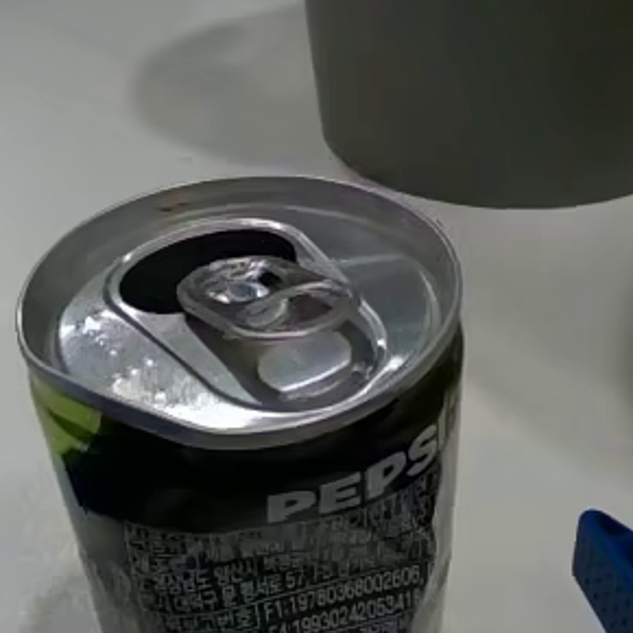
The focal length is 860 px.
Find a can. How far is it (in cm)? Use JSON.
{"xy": [252, 450], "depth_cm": 8.4}
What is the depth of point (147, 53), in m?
0.477
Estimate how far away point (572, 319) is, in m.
0.256
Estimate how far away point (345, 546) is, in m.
0.094
